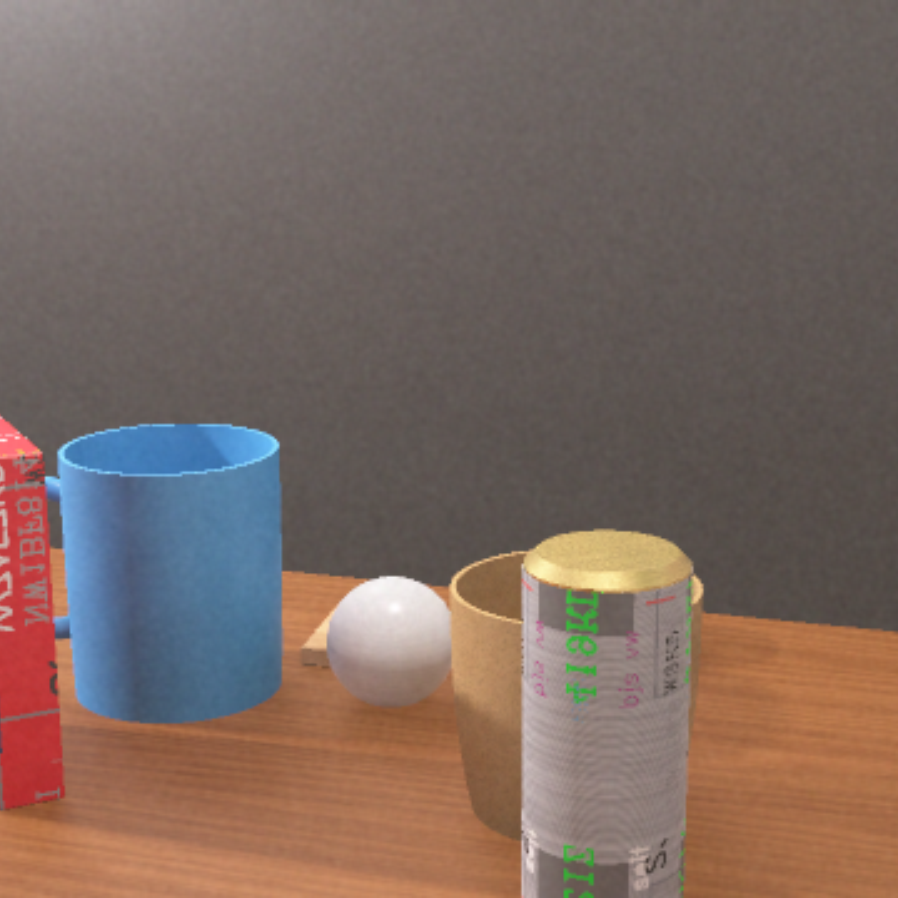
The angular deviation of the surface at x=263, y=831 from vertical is 90 degrees.
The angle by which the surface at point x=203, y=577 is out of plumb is 1 degree.
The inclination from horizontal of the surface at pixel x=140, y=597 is 89 degrees.
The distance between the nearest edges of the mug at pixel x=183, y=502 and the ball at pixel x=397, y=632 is 25 mm.
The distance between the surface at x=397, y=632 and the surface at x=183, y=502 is 104 mm.
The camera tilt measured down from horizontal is 14 degrees.
